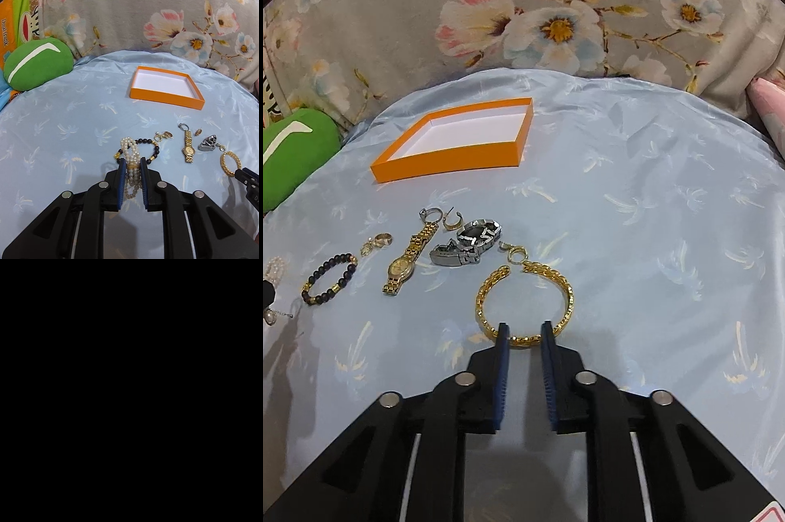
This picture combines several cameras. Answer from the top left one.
* **the spot at x=112, y=216 distance from lens:** 127 mm
* **depth at the spot at x=158, y=218:** 126 mm
* **the spot at x=179, y=187 depth from viewpoint:** 157 mm
